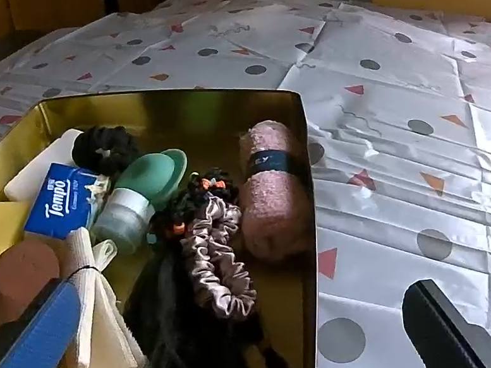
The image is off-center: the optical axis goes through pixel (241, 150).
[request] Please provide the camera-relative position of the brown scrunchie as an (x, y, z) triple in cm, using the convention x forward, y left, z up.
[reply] [21.0, 0.9, -6.9]
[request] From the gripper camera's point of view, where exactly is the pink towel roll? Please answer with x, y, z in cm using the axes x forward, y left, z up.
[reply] [24.3, -2.3, -3.8]
